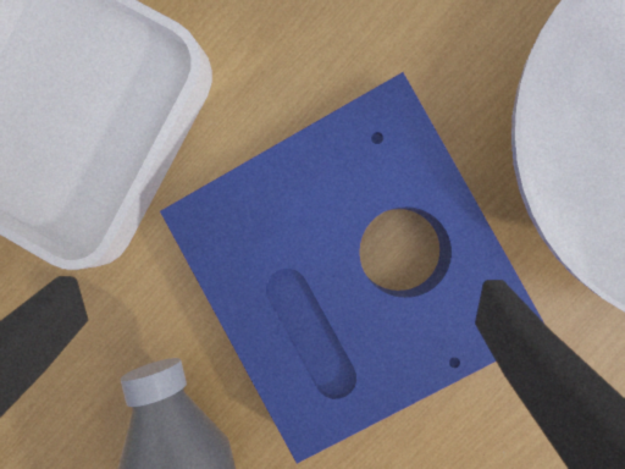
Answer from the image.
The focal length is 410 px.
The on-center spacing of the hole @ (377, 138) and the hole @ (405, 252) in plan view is 2.4 in.
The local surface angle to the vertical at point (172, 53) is 90°.
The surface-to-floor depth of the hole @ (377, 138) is 0.2 in.
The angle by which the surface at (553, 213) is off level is 40°.
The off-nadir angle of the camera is 4°.
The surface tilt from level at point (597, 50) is 34°.
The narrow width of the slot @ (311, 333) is 0.9 in.
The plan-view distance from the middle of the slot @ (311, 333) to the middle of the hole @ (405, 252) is 2.5 in.
